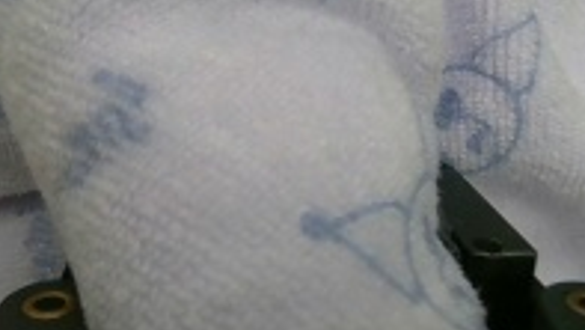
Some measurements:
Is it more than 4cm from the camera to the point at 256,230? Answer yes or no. yes
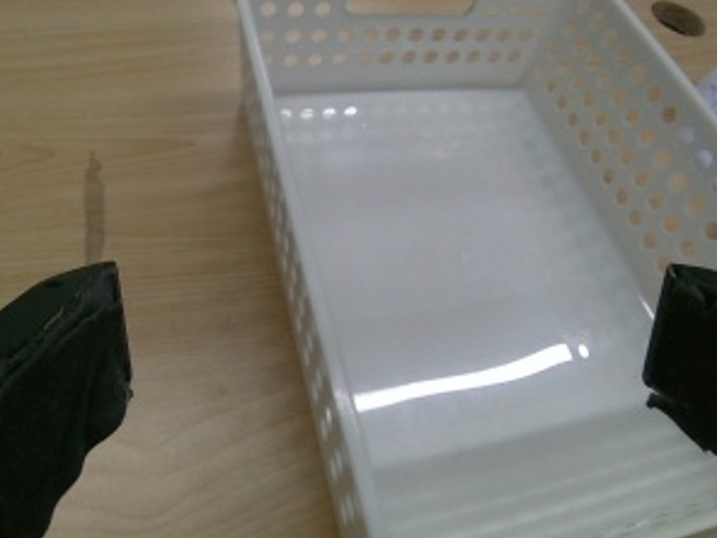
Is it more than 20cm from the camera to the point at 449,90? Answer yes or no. yes
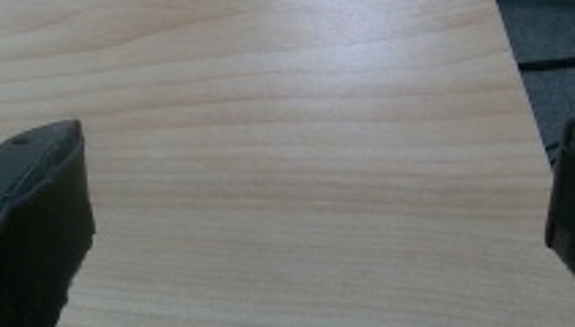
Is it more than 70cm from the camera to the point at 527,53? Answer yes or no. yes
